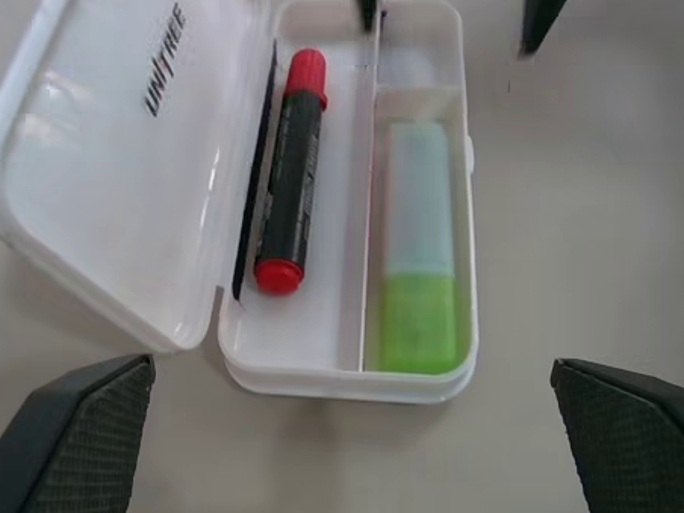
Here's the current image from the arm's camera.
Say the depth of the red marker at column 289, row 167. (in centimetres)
~23.5 centimetres.
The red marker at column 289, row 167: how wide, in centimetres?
~1.7 centimetres.
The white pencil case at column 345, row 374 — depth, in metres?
~0.200 metres.
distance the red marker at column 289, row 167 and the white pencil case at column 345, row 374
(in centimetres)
~8.9 centimetres.
